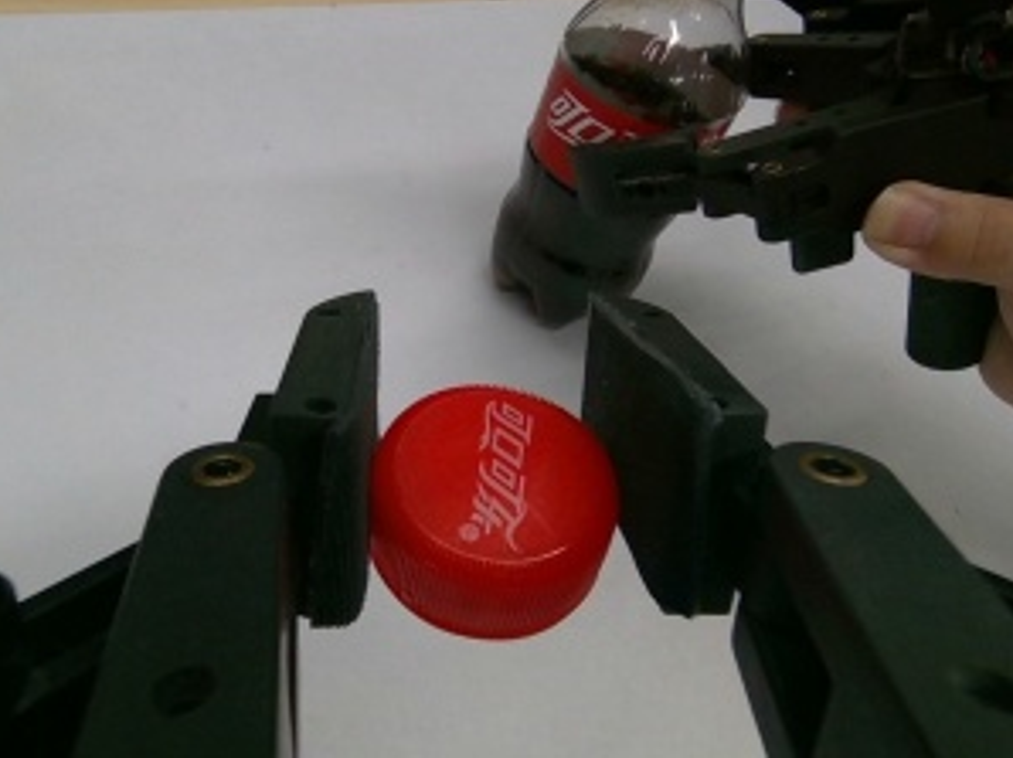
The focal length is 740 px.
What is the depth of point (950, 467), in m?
0.33
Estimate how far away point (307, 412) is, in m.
0.08
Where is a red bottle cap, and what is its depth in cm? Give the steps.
Location: (494, 511)
Opposite edges: (494, 385), (494, 637)
Span in the image = 637 - 385 = 252 px
Actual span ≈ 3.1 cm
Depth = focal length · actual span / span in the image = 740 · 3.1 / 252 = 9.1 cm
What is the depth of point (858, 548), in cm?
6.2
